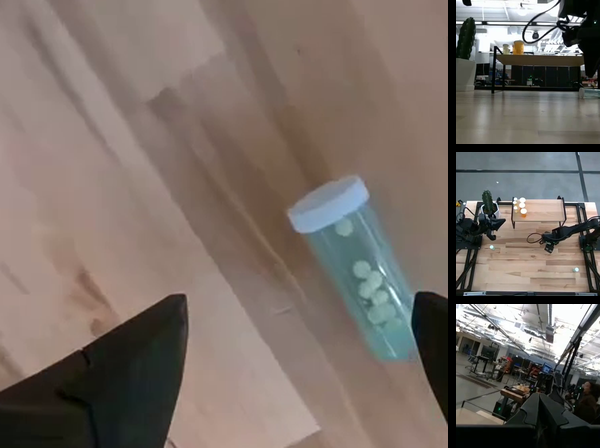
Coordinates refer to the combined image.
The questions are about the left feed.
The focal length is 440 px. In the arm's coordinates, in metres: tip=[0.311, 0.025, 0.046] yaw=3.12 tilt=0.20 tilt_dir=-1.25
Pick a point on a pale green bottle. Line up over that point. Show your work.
Pale green bottle: at (362, 273)
Going straight down, the gripper lands at: (303, 259)
Error right in the picture ~ 0.021 m
Error up in the picture ~ -0.005 m
Picture right, in the arm's axes = (cos(yaw), sin(yaw)) = (cos(3.12), sin(3.12)) = (-1.000, 0.022)
Picture up, in the arm's axes = (-sin(yaw), cos(yaw)) = (-0.022, -1.000)
Move = error right * picture right + error up * picture up = 0.021 * (-1.000, 0.022) + (-0.005) * (-0.022, -1.000) = (-0.021, 0.005) m
Goal = tip + move = (0.311, 0.025) + (-0.021, 0.005) = (0.290, 0.030) m
Distance to move = sqrt((-0.021)**2 + 0.005**2) = 0.022 m
Lined up to begin with (within 0.02 m)? 0.022 >= 0.02, so no
